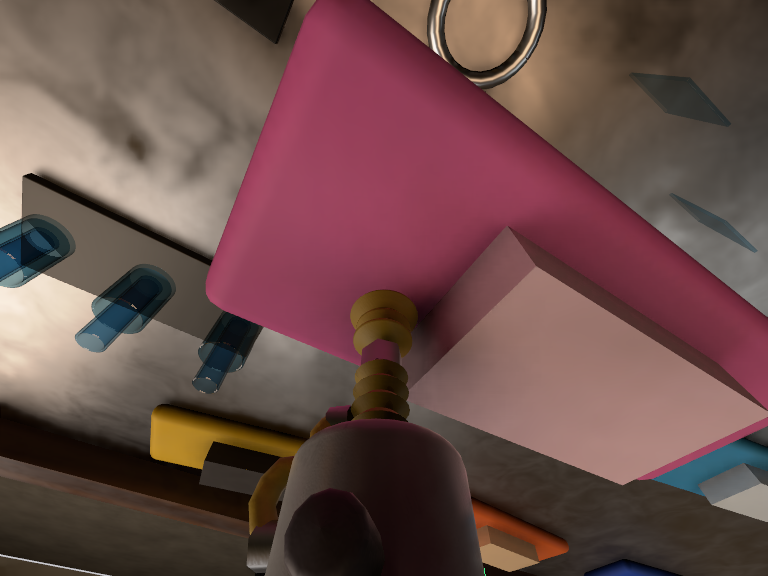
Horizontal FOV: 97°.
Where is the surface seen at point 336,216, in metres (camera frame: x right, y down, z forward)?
(-0.014, -0.022, 0.102)

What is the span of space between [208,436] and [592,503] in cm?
57.0

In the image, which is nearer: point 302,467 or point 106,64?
point 302,467

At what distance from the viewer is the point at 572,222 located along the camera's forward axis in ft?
0.34

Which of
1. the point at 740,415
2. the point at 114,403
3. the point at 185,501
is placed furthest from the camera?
the point at 185,501

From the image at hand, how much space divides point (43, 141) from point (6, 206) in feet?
0.25

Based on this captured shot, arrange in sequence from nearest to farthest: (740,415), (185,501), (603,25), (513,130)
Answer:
(513,130)
(740,415)
(603,25)
(185,501)

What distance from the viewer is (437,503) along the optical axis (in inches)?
2.29

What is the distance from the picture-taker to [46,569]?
3239 millimetres

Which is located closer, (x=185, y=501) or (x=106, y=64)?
(x=106, y=64)

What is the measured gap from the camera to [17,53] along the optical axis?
20.8 centimetres

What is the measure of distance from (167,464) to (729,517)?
2.871 ft

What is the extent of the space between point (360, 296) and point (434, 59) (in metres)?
0.07

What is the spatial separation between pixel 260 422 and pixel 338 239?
393 millimetres

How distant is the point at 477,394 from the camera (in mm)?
114

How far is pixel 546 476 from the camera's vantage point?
0.48 metres

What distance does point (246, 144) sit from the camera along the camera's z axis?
0.23 meters

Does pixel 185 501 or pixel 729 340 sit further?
pixel 185 501

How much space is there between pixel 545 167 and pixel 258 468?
1.464ft

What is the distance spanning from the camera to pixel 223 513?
0.49 metres

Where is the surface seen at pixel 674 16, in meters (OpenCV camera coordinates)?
(0.164, -0.153, 0.190)

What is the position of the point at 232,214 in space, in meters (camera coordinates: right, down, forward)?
(-0.048, -0.023, 0.107)

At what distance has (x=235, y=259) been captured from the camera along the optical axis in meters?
0.11
